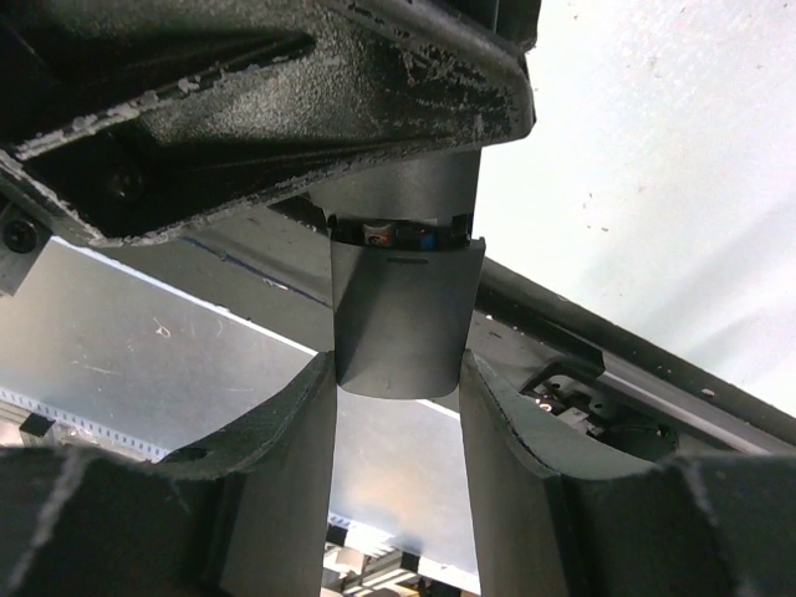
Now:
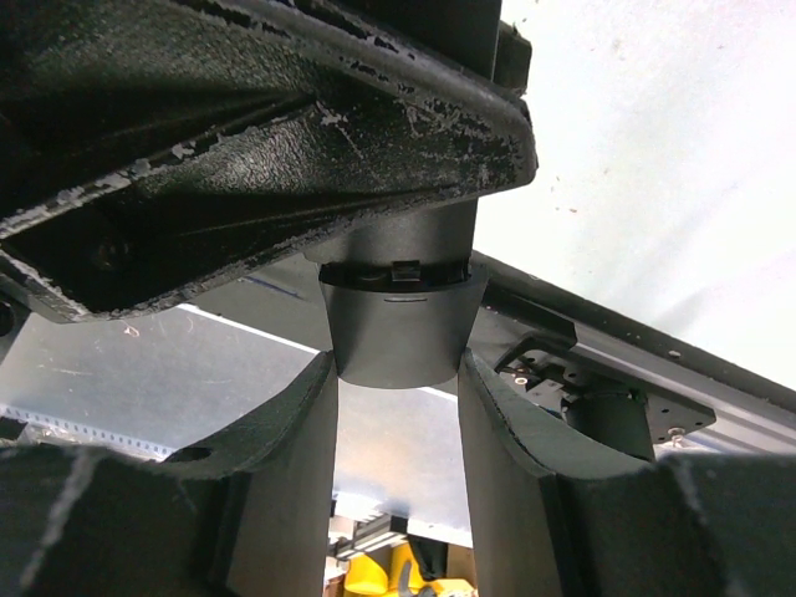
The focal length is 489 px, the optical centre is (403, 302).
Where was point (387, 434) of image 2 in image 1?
[404, 460]
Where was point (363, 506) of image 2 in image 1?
[374, 539]
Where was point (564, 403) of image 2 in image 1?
[589, 435]
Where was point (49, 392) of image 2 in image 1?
[79, 390]
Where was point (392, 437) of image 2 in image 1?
[409, 463]
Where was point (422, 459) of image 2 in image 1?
[438, 490]
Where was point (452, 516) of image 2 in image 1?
[465, 557]
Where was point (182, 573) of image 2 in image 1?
on the gripper
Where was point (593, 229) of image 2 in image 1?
[625, 250]
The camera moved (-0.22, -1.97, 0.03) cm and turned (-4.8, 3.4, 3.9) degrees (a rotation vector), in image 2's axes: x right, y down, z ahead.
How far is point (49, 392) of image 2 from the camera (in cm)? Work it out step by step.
Match in image 1: (79, 390)
Lens distortion: small
With the camera's turn undone = (79, 390) rotated by (4.8, -3.4, -3.9) degrees = (46, 374)
Disparity in y = 374 − 392 = -18 px
Pixels from centre = 374 − 302 = 72 px
Depth = (focal length × move down − pixels from centre × move ahead) / disparity = (489 × (-1.97) − 72 × 0.03) / (-18) = (-963.33 − 2.16) / (-18) = -965.49 / (-18) = 53.6 cm
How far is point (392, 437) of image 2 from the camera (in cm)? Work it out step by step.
Match in image 1: (409, 463)
Lens distortion: small
With the camera's turn undone = (409, 463) rotated by (4.8, -3.4, -3.9) degrees = (389, 419)
Disparity in y = 419 − 437 = -18 px
Pixels from centre = 419 − 302 = 117 px
Depth = (focal length × move down − pixels from centre × move ahead) / disparity = (489 × (-1.97) − 117 × 0.03) / (-18) = (-963.33 − 3.51) / (-18) = -966.84 / (-18) = 53.7 cm
